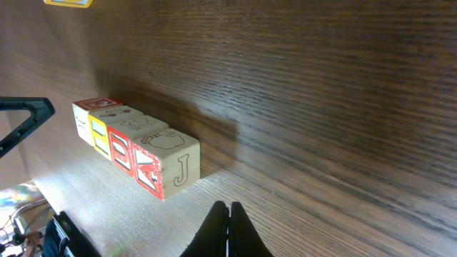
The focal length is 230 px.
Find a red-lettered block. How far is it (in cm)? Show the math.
Pixel: (129, 129)
Opposite edges: (114, 163), (145, 115)
Apparent span = √((145 − 114)² + (163 − 115)²) = 57 px
True span ≈ 3.9 cm
Depth = focal length × true span / apparent span = 230 × 3.9 / 57 = 15.7 cm
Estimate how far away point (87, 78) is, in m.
0.233
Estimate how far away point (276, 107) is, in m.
0.105
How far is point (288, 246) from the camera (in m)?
0.122
